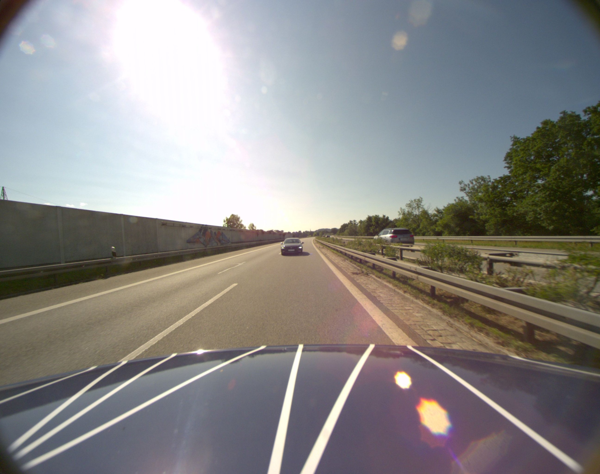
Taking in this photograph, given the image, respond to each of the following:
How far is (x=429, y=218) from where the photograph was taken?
63.9 meters

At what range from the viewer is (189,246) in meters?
19.8

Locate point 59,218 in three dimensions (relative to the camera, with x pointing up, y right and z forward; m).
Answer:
(0.92, -10.80, 9.42)

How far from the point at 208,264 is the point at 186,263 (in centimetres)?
206

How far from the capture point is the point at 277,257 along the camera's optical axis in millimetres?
17181

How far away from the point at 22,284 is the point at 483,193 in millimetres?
59109

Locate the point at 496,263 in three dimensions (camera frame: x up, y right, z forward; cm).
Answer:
(-49, 396, 428)

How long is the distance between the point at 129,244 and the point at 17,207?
5341mm

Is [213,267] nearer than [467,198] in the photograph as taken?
Yes

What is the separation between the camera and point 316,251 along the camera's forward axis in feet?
67.2

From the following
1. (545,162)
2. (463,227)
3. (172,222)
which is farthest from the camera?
(463,227)

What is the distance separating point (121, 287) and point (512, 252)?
1888cm

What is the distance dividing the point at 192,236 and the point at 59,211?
11008 mm

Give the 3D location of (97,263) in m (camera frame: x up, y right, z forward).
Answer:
(-1.23, -10.64, 10.98)

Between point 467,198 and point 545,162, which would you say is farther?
point 467,198

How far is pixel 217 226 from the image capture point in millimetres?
26169

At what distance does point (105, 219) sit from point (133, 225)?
188cm

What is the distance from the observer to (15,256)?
7.94 m

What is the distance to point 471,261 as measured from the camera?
4427 mm

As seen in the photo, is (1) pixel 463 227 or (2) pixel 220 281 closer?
(2) pixel 220 281

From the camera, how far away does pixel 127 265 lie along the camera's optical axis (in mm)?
12218

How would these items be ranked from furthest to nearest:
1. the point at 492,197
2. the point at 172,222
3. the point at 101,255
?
1. the point at 492,197
2. the point at 172,222
3. the point at 101,255

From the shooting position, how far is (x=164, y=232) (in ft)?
53.8
